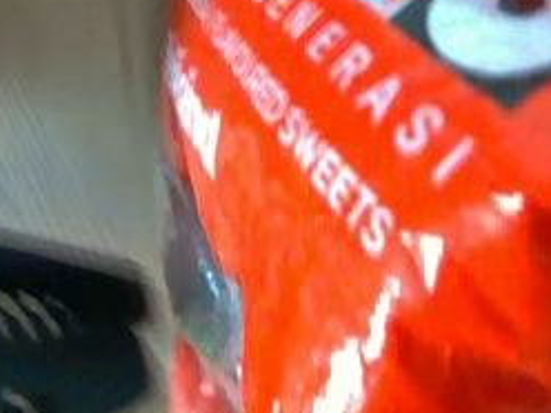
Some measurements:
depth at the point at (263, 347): 0.08 m
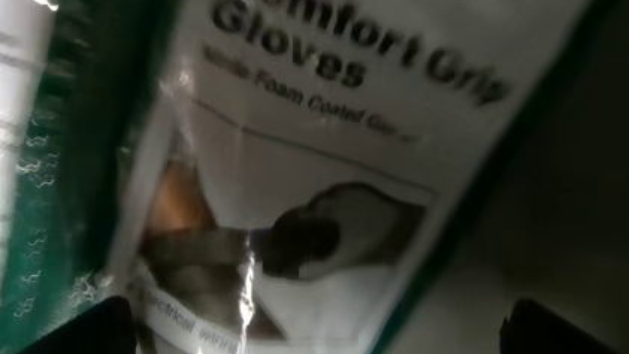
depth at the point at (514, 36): 0.09 m
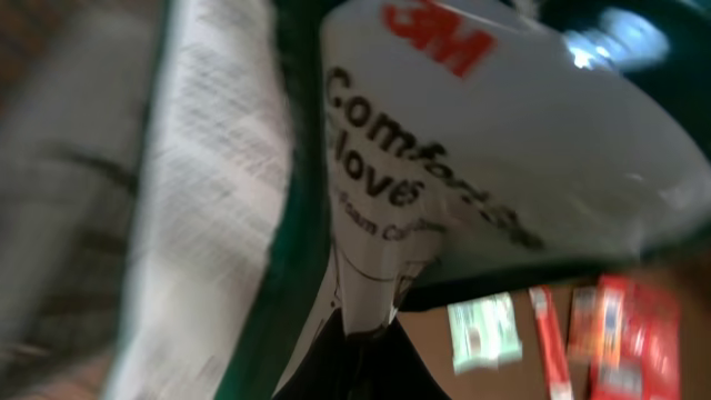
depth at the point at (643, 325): 0.41 m
